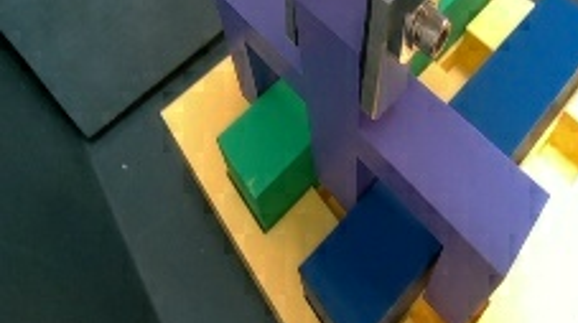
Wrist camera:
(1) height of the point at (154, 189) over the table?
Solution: 0 mm
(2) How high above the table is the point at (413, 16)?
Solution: 172 mm
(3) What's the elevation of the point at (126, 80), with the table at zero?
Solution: 18 mm
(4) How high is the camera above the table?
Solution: 248 mm
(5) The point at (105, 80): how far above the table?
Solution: 24 mm
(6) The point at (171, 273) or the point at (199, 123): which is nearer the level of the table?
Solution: The point at (171, 273)
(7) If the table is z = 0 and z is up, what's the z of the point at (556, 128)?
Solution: 41 mm
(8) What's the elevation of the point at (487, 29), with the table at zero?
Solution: 54 mm
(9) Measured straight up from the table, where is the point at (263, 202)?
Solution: 75 mm
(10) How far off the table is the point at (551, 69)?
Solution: 81 mm
